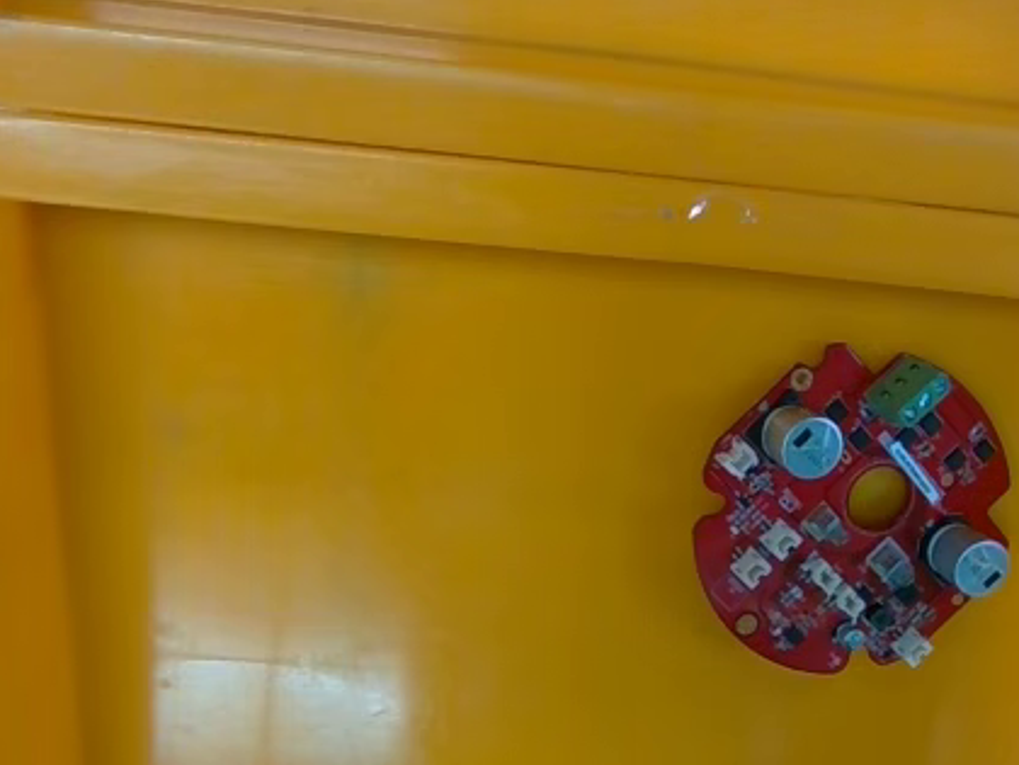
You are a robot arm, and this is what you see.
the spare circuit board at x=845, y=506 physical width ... 9.2 cm
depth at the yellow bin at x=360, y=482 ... 25.6 cm
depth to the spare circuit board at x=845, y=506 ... 25.7 cm
